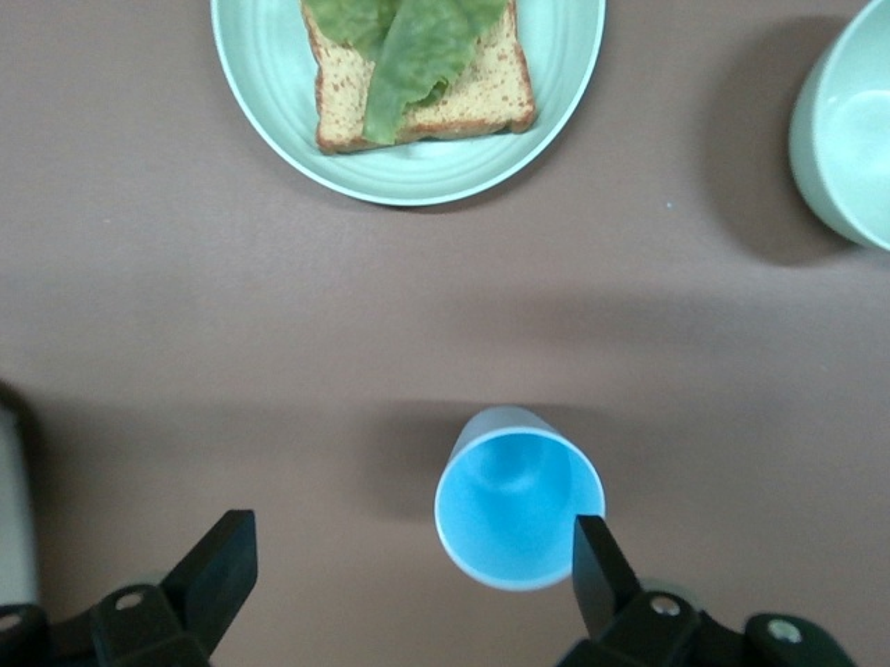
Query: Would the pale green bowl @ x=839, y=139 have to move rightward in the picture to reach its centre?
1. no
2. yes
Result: 1
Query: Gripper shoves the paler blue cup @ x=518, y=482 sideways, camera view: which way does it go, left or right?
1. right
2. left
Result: 1
